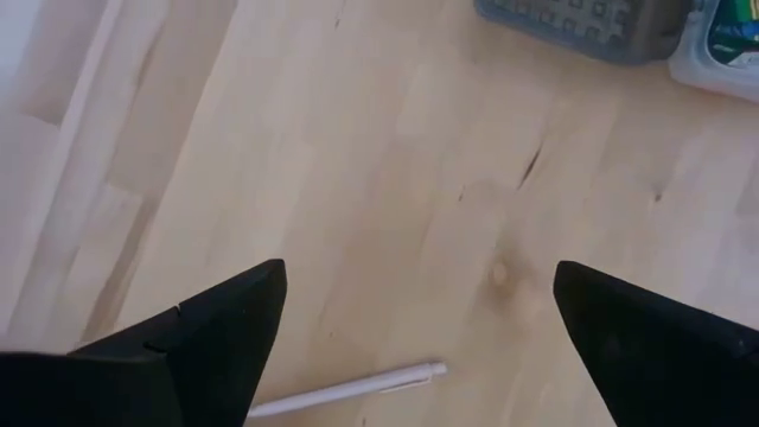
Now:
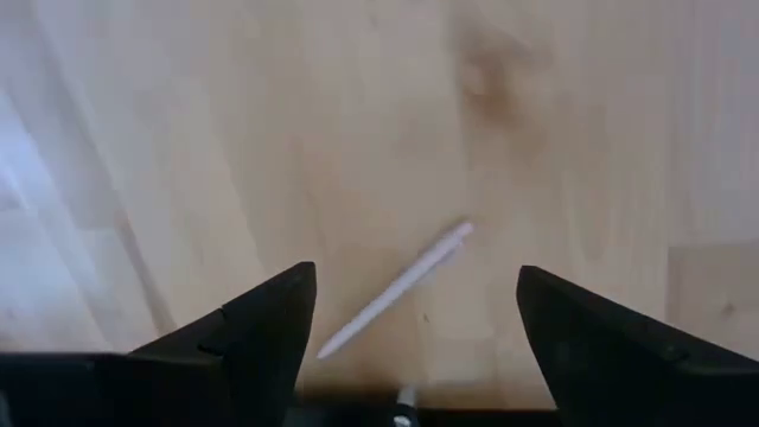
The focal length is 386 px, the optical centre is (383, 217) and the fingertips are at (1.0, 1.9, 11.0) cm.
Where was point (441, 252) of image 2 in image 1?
[411, 376]
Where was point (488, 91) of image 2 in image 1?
[503, 286]
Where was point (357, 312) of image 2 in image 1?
[309, 391]
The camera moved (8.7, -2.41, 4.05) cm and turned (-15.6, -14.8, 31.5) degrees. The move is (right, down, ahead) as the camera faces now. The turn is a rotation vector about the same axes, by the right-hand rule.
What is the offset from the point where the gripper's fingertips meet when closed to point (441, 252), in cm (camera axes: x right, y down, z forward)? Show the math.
Match in image 1: (411, 376)
Lens distortion: small
Corrected for the turn = (411, 376) rotated by (15.6, 14.8, -31.5) degrees = (560, 210)
Parallax in x = 560 - 441 = 119 px
Pixels from centre = 560 - 383 = 177 px
Depth = (focal length * move right - pixels from centre * move ahead) / parallax = (386 * 8.7 - 177 * 4.05) / 119 = (3358.2 - 716.85) / 119 = 2641.35 / 119 = 22.2 cm
Right of the camera = (x - centre x) * depth / focal length = (441 - 383) * 22.2 / 386 = 3.3 cm
Down from the camera = (y - centre y) * depth / focal length = (252 - 217) * 22.2 / 386 = 2.0 cm
Offset = (right, down, depth) - fingertips = (3.3, 2.0, 22.2) - (1.0, 1.9, 11.0) = (2.3, 0.1, 11.2) cm
Would closing now pinch that exact spot? no
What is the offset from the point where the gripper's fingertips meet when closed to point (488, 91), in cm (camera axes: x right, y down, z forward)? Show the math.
Match in image 1: (503, 286)
Lens distortion: small
Corrected for the turn = (503, 286) rotated by (15.6, 14.8, -31.5) degrees = (614, 74)
Parallax in x = 614 - 488 = 126 px
Pixels from centre = 614 - 383 = 231 px
Depth = (focal length * move right - pixels from centre * move ahead) / parallax = (386 * 8.7 - 231 * 4.05) / 126 = (3358.2 - 935.55) / 126 = 2422.65 / 126 = 19.2 cm
Right of the camera = (x - centre x) * depth / focal length = (488 - 383) * 19.2 / 386 = 5.2 cm
Down from the camera = (y - centre y) * depth / focal length = (91 - 217) * 19.2 / 386 = -6.3 cm
Offset = (right, down, depth) - fingertips = (5.2, -6.3, 19.2) - (1.0, 1.9, 11.0) = (4.2, -8.2, 8.2) cm
Would closing now pinch that exact spot? no
